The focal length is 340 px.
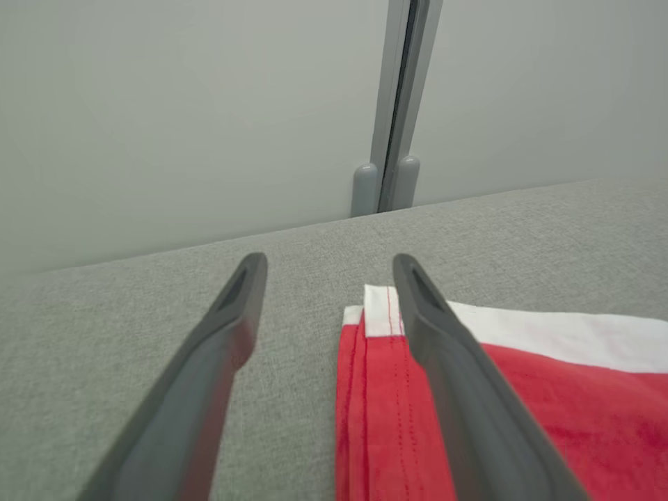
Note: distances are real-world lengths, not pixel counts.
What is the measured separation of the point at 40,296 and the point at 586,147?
807 millimetres

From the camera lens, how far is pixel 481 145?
1.851 feet

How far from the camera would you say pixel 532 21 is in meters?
0.435

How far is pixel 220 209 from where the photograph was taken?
50.7cm

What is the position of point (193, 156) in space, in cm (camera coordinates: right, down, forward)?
(-18.1, -12.2, 43.9)

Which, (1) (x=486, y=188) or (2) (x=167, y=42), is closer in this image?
(2) (x=167, y=42)

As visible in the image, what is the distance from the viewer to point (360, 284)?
8.29 inches

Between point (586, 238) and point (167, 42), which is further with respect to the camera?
point (167, 42)

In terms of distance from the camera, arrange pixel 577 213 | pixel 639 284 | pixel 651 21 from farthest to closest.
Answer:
1. pixel 651 21
2. pixel 577 213
3. pixel 639 284

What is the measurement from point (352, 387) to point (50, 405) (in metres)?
0.141

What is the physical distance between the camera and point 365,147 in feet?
1.636

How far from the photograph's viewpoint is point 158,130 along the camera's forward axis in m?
0.406

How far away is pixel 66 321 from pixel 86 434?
76 millimetres

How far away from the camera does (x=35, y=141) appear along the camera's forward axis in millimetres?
377

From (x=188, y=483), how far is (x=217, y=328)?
3.3 cm

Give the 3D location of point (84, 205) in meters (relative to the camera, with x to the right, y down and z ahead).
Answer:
(-0.330, -0.059, 0.447)

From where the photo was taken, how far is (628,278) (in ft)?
0.682
